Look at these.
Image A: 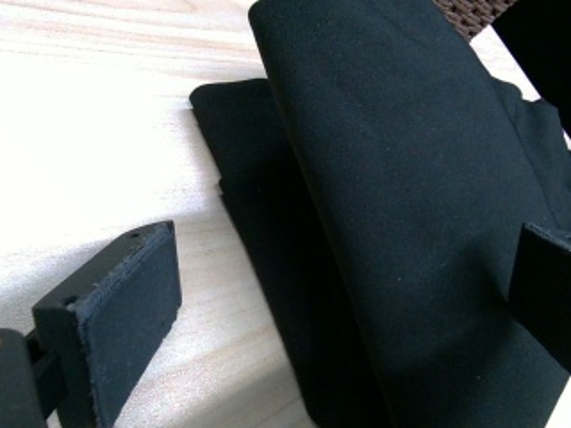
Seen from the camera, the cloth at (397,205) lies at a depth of 9 centimetres.
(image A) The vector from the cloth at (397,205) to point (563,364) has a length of 5 centimetres.
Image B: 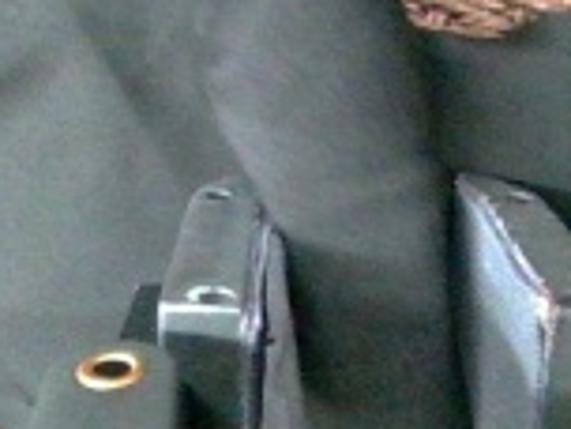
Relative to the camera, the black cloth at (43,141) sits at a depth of 20 centimetres.
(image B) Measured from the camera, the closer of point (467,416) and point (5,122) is point (467,416).
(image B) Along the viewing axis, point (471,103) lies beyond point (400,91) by 2 centimetres.
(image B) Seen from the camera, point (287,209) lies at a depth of 9 centimetres.
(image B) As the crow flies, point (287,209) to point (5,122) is 13 centimetres.
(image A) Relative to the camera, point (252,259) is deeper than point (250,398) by 2 centimetres.
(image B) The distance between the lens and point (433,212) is 9 centimetres.
